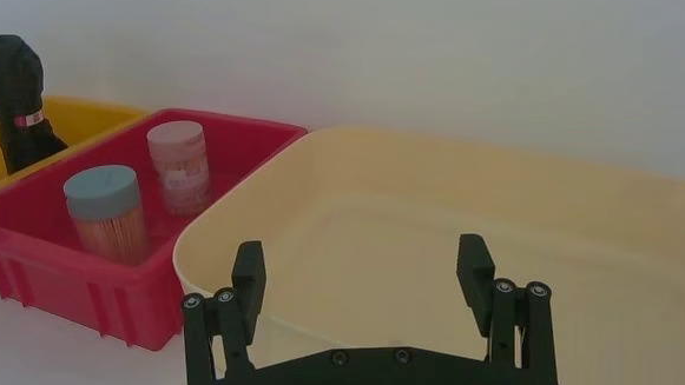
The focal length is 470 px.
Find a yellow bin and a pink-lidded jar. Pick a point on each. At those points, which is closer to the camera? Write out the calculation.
Yellow bin: at (79, 121), depth: about 53.6 cm
Pink-lidded jar: at (177, 143), depth: about 40.7 cm
Comparison: 40.7 < 53.6
Closer: pink-lidded jar
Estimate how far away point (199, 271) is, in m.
0.296
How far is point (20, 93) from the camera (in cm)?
41.8
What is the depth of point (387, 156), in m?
0.449
